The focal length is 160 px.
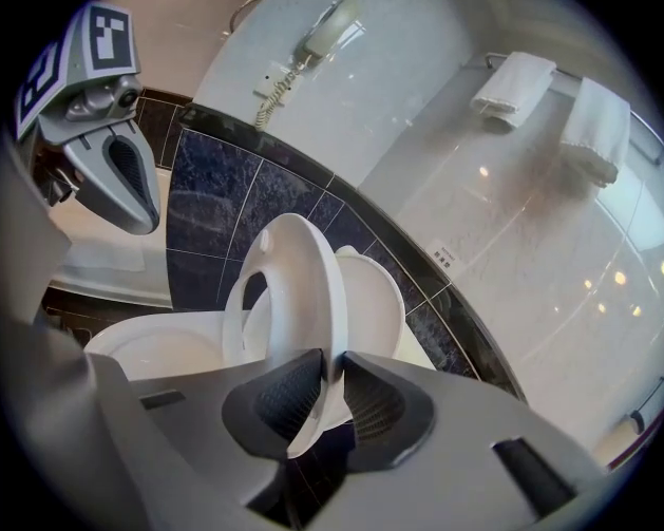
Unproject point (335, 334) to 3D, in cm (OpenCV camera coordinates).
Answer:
(0.2, 4.8, 10.6)

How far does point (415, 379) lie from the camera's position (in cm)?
6.0

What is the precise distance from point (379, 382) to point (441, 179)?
0.48 metres

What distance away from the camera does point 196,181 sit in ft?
1.11

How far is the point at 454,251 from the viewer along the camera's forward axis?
311 mm

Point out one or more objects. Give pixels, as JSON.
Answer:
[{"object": "seat ring", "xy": [300, 269]}]

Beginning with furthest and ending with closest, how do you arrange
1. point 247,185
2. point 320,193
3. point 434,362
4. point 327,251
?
point 320,193 → point 247,185 → point 434,362 → point 327,251

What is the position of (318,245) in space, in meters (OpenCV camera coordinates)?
(-0.011, -0.016, 0.129)

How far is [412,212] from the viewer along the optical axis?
402 millimetres

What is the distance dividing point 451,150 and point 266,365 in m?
0.58

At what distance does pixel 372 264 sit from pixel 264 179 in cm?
40.9

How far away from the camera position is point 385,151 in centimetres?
49.1

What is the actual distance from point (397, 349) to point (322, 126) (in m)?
0.56

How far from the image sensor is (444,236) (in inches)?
13.05

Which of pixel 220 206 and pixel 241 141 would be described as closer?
pixel 241 141

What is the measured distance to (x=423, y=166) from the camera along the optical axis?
1.260 feet

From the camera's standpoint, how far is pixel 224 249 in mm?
539

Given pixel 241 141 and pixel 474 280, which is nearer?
pixel 474 280
